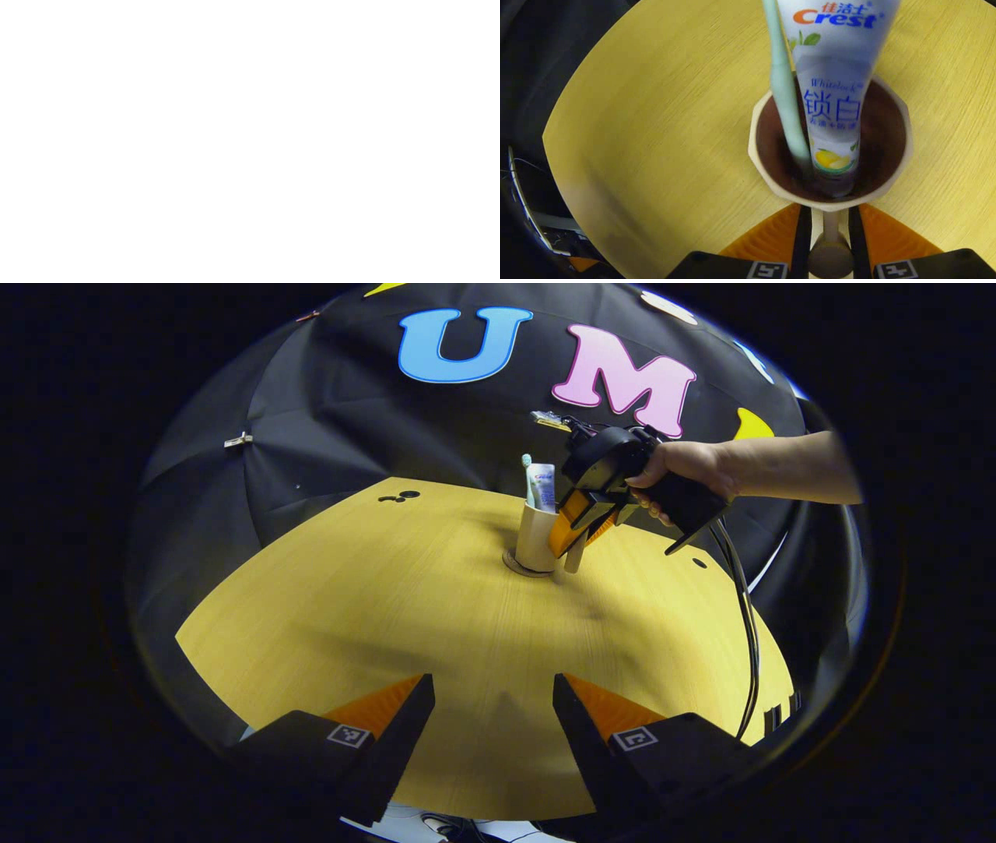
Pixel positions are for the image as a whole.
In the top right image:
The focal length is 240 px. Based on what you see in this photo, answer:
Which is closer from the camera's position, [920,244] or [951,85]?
[920,244]

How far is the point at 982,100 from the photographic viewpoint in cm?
16.1

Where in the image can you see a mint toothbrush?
(776, 49)

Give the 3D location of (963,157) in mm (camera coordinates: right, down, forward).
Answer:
(215, 35, 166)

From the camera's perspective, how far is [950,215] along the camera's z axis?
0.164 metres

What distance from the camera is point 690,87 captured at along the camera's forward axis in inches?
11.85

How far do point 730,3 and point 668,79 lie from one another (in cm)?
16.4

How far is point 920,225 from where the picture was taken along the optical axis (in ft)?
0.578

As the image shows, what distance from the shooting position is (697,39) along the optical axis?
31.6cm

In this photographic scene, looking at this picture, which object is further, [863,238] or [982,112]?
[982,112]

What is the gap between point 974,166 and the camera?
0.521 feet

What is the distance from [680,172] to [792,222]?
7.65 inches

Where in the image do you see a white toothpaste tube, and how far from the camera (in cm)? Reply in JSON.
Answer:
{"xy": [844, 41], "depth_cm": 6.3}

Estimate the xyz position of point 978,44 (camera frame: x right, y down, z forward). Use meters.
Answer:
(0.285, -0.129, 0.164)

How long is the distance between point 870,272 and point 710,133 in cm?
23.5

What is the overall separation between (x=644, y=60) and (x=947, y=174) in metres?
0.460

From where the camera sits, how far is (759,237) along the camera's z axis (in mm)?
111

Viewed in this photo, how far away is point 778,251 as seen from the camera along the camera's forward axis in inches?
3.81

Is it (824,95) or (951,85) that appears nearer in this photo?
(824,95)
